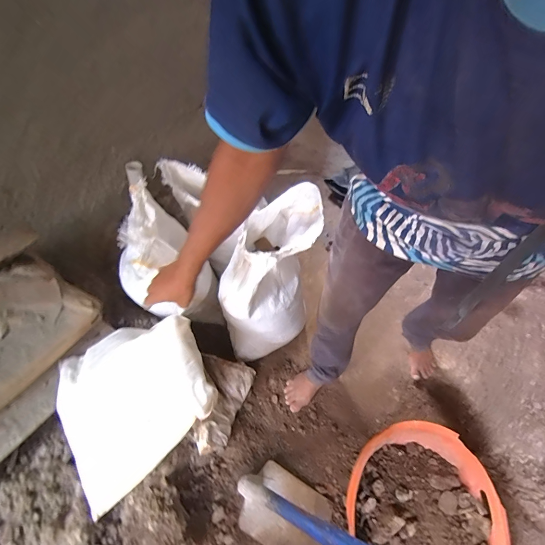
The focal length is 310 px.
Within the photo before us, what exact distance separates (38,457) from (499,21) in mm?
1156

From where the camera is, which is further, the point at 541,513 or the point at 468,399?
the point at 468,399

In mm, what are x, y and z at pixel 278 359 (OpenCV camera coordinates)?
(20, 319, 1142)

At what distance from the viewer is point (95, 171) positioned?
3.656 feet

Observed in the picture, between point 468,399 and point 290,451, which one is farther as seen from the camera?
point 468,399

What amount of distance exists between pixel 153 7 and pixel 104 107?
34.6 cm

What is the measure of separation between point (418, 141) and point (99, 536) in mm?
1014

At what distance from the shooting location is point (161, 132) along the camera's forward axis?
1.304 m

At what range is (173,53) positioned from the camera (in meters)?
1.149

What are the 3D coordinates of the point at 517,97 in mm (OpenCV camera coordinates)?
(142, -102, 182)

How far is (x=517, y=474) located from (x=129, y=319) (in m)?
1.331

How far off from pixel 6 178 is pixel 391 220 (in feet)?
3.483

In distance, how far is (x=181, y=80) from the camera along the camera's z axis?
125.1 centimetres

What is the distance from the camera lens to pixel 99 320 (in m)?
0.958

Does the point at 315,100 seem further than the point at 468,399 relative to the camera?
No

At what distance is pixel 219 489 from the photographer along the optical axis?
2.791 feet

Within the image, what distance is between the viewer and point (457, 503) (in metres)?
0.816

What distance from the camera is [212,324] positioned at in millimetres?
1188

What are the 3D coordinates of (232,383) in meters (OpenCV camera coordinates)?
(-0.128, 0.355, 1.000)

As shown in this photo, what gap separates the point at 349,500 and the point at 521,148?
872mm

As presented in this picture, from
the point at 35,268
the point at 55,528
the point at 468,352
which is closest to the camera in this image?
the point at 55,528

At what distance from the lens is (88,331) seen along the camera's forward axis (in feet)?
3.103

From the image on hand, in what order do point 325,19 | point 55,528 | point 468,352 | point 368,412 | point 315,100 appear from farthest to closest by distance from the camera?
point 468,352
point 368,412
point 55,528
point 315,100
point 325,19
